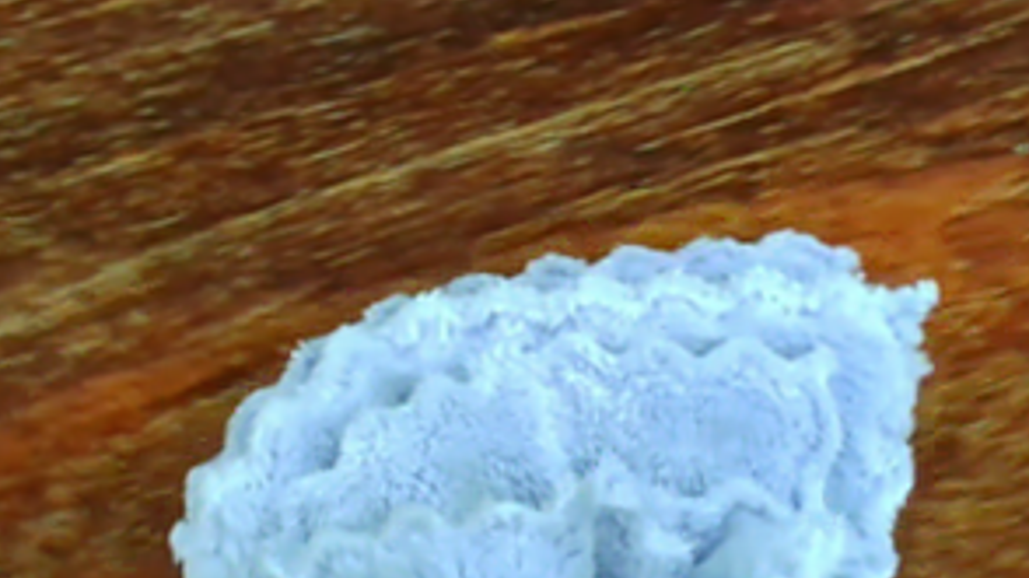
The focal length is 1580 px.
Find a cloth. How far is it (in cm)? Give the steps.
Location: (579, 446)
Edge pixels: (227, 438), (912, 479)
Apparent size = √((912 - 227)² + (479 - 438)²) = 686 px
Physical size ≈ 8.7 cm
Depth = focal length × physical size / apparent size = 1580 × 8.7 / 686 = 20.0 cm
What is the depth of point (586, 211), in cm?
28.7
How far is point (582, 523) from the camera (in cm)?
17.9
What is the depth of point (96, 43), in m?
0.28
